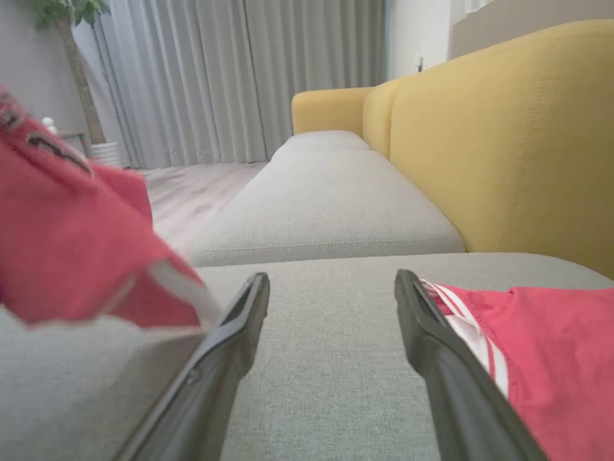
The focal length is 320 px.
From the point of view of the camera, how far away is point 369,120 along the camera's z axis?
86.93 inches

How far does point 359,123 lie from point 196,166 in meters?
2.049

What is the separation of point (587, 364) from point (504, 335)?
5.4cm

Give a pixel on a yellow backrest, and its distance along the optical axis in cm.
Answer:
[532,140], 47.7 cm

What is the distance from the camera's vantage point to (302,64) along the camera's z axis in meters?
3.423

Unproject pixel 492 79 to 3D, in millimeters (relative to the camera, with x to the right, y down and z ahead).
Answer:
(334, -273, 564)

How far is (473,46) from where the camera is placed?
50.94 inches

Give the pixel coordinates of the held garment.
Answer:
[33, 243]

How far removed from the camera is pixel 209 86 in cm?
352.8

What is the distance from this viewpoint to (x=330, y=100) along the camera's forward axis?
8.648 ft

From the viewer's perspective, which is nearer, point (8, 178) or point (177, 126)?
point (8, 178)

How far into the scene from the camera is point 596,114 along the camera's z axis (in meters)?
0.441

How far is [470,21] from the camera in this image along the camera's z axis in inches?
51.79

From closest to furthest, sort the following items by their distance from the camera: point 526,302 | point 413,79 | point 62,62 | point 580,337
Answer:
point 580,337 → point 526,302 → point 413,79 → point 62,62

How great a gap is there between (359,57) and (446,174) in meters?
3.114

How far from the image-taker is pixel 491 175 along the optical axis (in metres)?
0.549

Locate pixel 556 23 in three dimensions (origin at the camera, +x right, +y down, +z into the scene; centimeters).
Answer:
(64.9, -54.3, 79.7)

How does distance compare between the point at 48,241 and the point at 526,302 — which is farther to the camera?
the point at 526,302

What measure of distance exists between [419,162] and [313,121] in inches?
73.68
